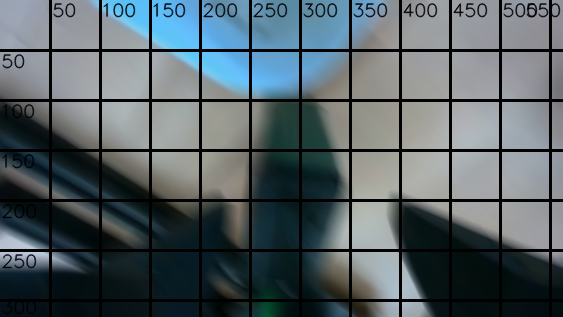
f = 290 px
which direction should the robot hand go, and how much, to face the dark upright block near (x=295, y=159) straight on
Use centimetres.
That's 1 centimeter to the left and 2 centimeters up.

